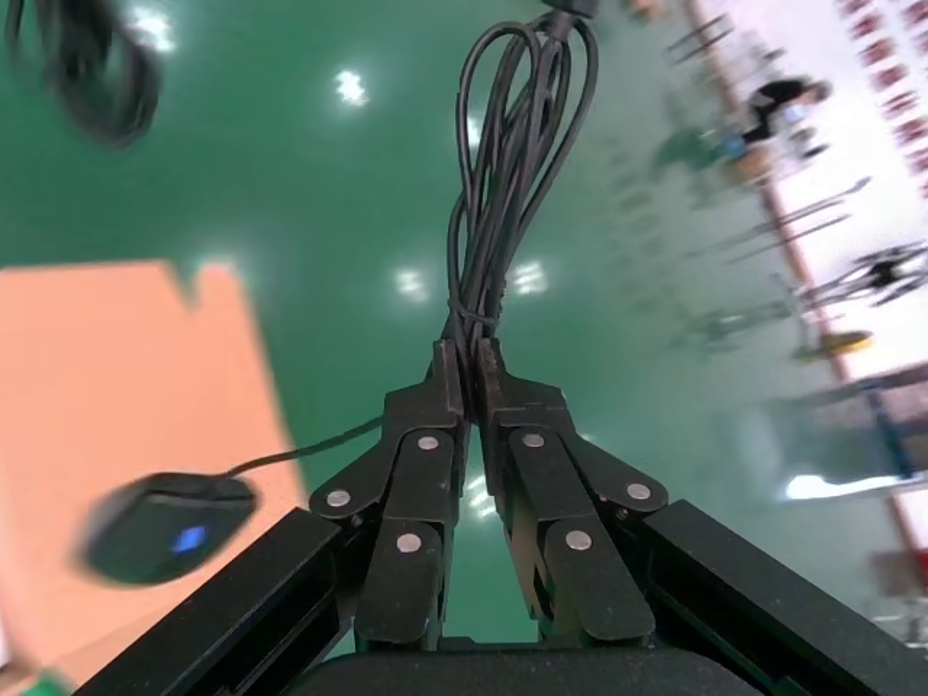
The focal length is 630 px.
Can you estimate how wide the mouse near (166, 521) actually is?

The width of the mouse near (166, 521) is 11.0 cm.

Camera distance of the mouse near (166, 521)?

The depth of the mouse near (166, 521) is 48.4 cm.

